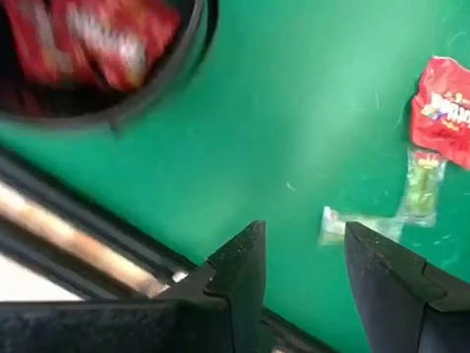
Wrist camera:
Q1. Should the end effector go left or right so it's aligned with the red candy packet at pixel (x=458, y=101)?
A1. right

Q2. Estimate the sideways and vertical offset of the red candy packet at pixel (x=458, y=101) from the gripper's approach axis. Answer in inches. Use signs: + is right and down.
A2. 5.5, -1.1

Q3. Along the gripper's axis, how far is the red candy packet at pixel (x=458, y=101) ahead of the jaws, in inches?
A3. 6.7

